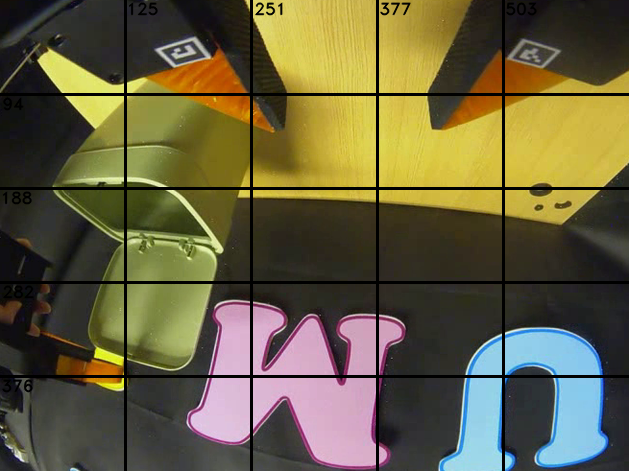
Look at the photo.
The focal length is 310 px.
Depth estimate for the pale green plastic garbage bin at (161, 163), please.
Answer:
25.9 centimetres
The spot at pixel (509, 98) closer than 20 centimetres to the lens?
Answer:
yes
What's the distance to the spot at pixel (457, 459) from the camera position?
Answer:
30.6 centimetres
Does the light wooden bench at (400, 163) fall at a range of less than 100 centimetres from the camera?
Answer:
yes
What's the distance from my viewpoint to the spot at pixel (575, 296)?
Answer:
43.4 centimetres
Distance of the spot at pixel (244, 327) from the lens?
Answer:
51.3 centimetres
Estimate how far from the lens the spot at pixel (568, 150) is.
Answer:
40.4 centimetres
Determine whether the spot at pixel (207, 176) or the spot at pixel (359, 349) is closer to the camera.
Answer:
the spot at pixel (207, 176)
